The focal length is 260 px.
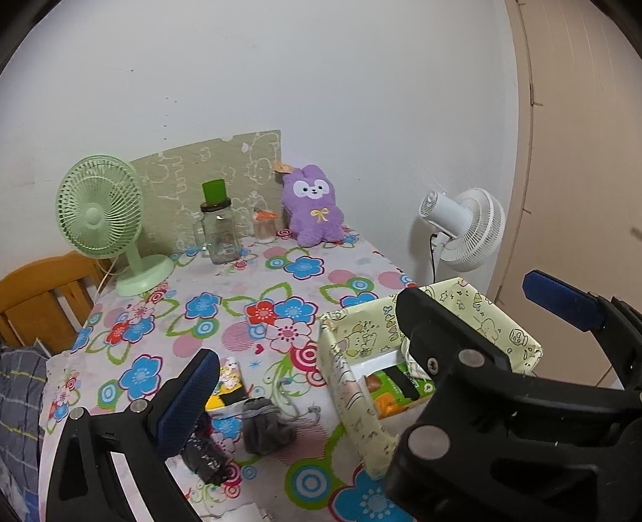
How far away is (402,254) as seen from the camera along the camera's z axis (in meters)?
0.938

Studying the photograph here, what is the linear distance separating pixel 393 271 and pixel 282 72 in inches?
22.57

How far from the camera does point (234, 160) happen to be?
610 millimetres

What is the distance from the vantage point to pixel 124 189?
0.362 m

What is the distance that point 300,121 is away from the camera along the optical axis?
61.8 cm

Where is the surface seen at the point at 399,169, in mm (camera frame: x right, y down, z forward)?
(254, -302, 776)

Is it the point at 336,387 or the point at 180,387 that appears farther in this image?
the point at 336,387

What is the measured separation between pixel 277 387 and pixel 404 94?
0.839 m

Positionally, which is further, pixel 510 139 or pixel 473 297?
pixel 510 139

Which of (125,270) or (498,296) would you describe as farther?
(498,296)

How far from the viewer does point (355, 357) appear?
285 mm

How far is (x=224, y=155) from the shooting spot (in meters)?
0.595

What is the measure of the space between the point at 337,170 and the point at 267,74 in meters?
0.344

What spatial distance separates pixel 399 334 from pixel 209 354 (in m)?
0.246

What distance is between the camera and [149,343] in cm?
34.6

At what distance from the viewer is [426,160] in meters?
0.789

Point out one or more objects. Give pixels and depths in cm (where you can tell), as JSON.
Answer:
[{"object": "green desk fan", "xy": [98, 211]}, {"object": "green lid", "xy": [214, 192], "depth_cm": 50.8}, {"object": "wooden chair", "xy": [38, 295]}, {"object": "small jar", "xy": [266, 228], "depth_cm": 63.7}, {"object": "white fan", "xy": [469, 228], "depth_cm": 69.8}, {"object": "purple plush rabbit", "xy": [312, 207], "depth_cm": 60.7}]

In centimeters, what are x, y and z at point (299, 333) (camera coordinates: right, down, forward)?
(-3.2, 10.6, 36.8)
